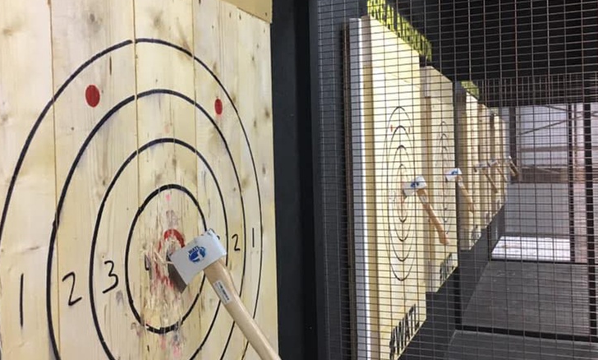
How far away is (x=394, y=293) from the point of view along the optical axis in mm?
2136

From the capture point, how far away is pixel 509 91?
3.19m

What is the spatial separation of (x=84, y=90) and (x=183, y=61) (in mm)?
264

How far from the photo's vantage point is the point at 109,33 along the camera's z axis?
857 millimetres

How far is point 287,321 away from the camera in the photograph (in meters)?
1.54

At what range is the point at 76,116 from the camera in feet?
2.60

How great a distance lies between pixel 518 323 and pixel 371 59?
2227 millimetres

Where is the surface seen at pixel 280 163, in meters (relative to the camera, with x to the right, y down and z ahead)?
(-0.05, -0.04, 1.53)

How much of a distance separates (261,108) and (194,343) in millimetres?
556

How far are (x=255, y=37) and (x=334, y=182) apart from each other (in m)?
0.57

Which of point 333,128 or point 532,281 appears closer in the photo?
point 333,128

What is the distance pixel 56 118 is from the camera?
29.8 inches

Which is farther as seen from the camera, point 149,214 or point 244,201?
point 244,201

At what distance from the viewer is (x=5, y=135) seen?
0.68m

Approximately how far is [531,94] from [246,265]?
7.51 feet

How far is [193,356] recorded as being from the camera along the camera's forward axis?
41.4 inches

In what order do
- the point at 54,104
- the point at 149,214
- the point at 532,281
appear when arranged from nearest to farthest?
the point at 54,104, the point at 149,214, the point at 532,281

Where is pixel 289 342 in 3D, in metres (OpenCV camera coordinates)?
(-0.03, 0.43, 1.55)

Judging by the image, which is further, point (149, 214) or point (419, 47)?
point (419, 47)

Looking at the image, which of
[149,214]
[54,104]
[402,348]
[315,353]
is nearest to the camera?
[54,104]

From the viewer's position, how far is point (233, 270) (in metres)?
1.21

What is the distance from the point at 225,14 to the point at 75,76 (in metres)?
0.48

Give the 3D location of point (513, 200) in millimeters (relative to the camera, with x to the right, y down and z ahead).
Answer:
(1155, 113, 3186)
